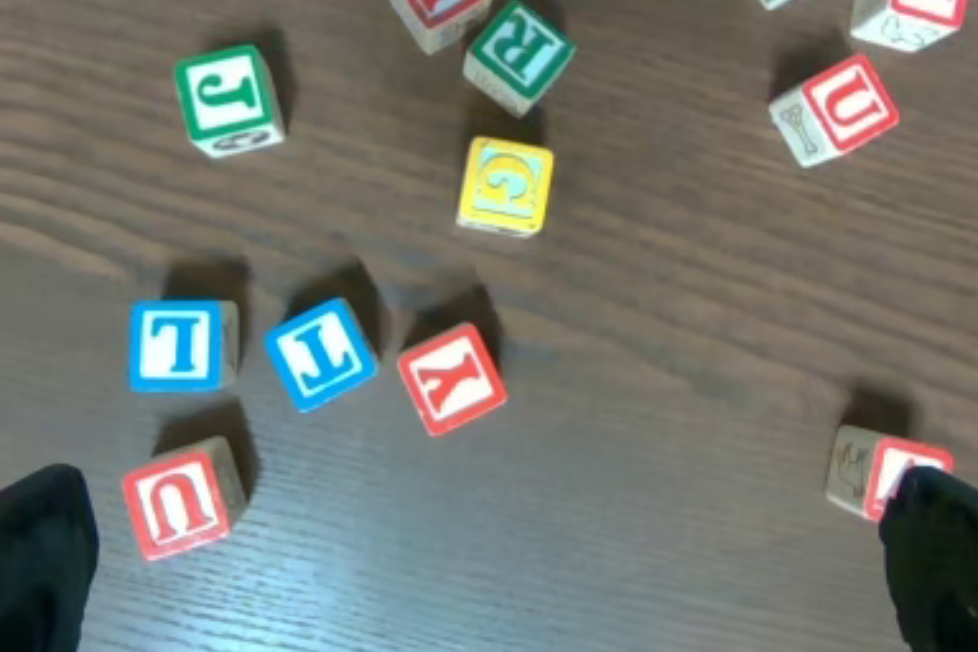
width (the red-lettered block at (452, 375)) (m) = 0.029
